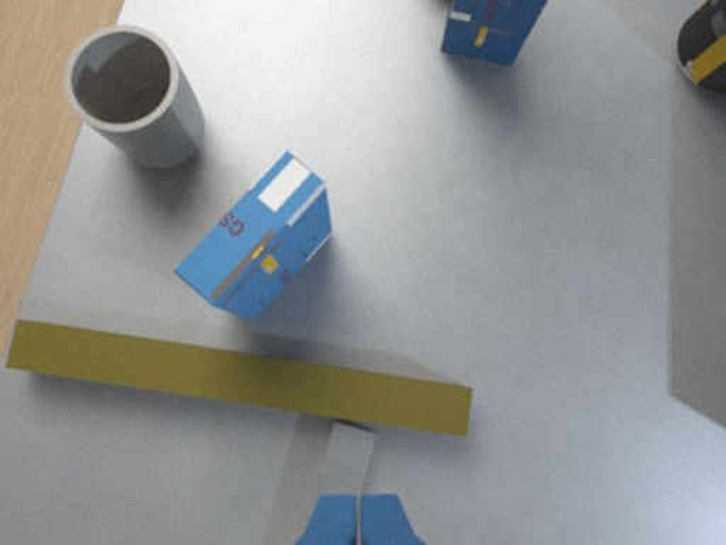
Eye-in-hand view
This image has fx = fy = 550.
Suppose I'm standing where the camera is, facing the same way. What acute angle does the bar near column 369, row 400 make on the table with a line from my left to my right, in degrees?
8 degrees

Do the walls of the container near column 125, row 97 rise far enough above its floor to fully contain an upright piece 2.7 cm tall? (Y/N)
Y

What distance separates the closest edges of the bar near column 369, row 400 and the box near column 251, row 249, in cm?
2.1 cm

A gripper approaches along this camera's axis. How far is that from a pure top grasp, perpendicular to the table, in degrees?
8 degrees

